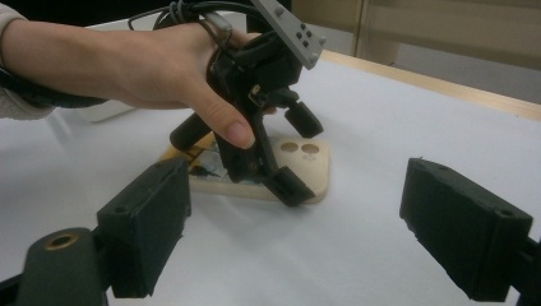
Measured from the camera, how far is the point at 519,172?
0.257m

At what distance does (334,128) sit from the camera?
0.328 meters

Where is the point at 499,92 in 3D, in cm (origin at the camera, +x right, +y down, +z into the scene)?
(143.3, -37.6, 171.9)

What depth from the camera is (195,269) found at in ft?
0.645

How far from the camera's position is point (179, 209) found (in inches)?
3.43

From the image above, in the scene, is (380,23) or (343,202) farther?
(380,23)

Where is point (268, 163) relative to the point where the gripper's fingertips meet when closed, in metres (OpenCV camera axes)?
(-0.010, 0.002, 0.090)

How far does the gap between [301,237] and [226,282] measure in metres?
0.064

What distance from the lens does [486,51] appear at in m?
1.366

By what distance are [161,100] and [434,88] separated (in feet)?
1.356

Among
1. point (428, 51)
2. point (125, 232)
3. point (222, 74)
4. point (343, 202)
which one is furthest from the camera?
point (428, 51)

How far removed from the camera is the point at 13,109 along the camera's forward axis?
0.212m

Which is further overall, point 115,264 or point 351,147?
point 351,147

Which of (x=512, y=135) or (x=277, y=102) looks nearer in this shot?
(x=277, y=102)

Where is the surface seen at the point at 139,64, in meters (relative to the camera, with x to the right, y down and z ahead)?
(-0.087, -0.059, 0.184)

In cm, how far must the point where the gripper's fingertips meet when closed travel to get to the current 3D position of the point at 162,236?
5.5

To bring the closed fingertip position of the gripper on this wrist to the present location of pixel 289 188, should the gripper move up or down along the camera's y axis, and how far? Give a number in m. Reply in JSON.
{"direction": "down", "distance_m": 0.021}

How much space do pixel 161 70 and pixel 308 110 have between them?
0.158 meters

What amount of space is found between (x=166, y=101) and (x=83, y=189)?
0.448ft

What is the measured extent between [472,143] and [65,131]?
47.8 cm

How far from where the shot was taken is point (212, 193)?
25.3 centimetres

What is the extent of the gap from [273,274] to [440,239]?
13.2 centimetres

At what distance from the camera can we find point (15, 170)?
29.2 centimetres

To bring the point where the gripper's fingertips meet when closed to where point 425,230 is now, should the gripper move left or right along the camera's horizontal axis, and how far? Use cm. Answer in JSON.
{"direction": "right", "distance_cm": 4.2}

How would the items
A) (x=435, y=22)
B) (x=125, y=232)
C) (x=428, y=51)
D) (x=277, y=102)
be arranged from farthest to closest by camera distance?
(x=428, y=51) > (x=435, y=22) > (x=277, y=102) > (x=125, y=232)

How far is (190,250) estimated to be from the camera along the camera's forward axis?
209mm

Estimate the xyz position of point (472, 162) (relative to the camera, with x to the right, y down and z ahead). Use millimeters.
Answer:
(199, 10, 271)
